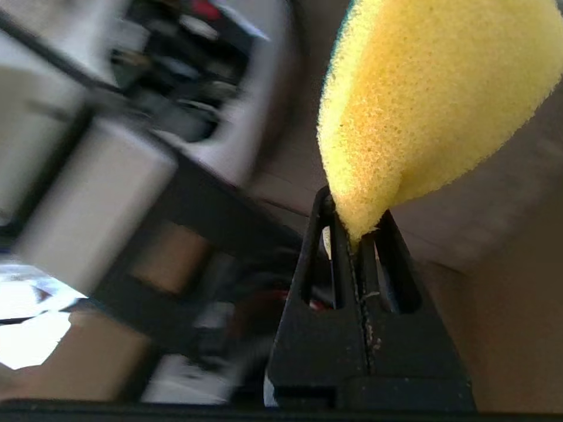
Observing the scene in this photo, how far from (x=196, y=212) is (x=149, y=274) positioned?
66 millimetres

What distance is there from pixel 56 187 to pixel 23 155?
0.03 m

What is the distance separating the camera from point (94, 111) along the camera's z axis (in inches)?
11.26

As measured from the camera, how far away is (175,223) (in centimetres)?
31.0

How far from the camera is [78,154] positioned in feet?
0.97

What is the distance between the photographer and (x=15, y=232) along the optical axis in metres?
0.31

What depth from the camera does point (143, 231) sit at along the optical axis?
31.1 centimetres

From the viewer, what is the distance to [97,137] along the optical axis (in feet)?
0.96

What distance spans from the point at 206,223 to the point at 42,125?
0.13m

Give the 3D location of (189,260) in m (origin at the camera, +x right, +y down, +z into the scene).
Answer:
(-0.075, 0.041, 0.316)

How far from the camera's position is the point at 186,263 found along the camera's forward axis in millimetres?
316

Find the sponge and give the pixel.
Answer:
(434, 99)

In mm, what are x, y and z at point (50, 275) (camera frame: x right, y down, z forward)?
(-184, 51, 314)

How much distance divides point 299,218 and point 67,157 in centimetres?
94.2

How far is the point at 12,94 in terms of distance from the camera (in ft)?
0.81
